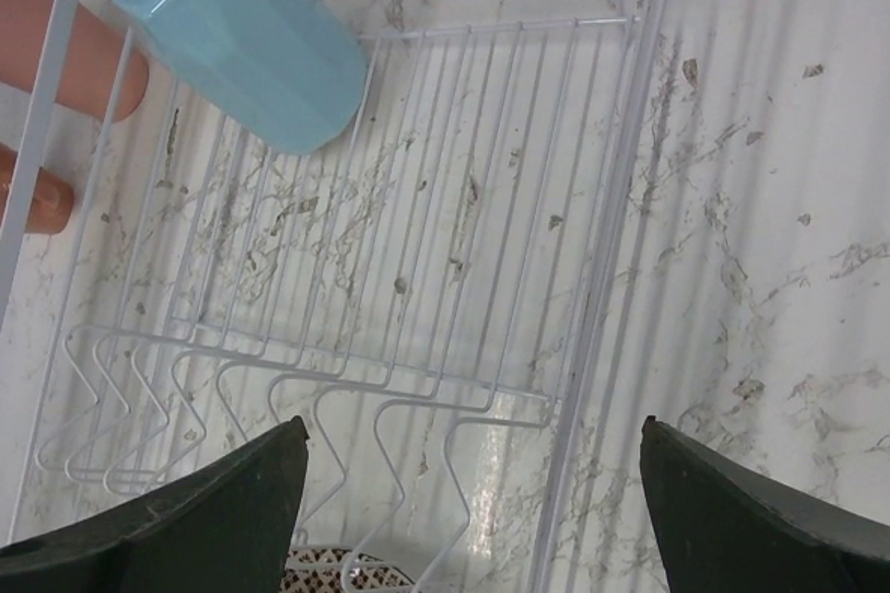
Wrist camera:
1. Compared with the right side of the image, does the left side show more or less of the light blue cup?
more
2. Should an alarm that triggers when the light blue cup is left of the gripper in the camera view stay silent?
no
